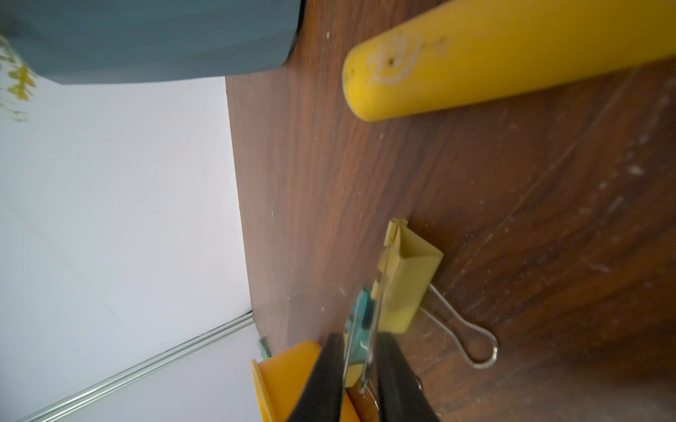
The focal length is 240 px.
Q1. What lateral correction lines the TCP up with the end yellow clip located at (x=410, y=281) in inches?
A1. Right 1.0 in.

Q2. tell me up or down in the wrist image to point at the end yellow clip located at (x=410, y=281)
A2. Up.

Q3. What's the approach-axis offset to the end yellow clip located at (x=410, y=281) from the fingertips in inches?
A3. 0.6 in.

